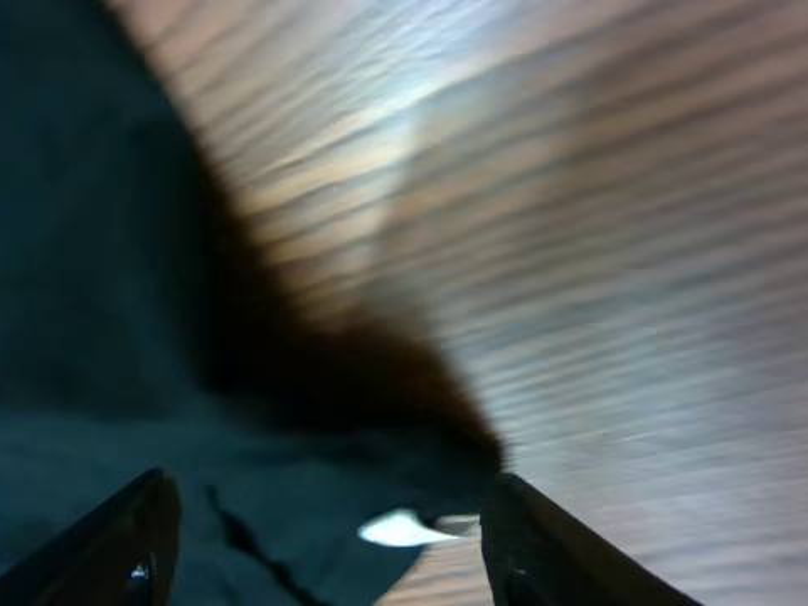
Question: to point at the white tag @ (404, 531) how must the gripper move in left right and up down
Answer: right by 2.8 cm and down by 9.0 cm

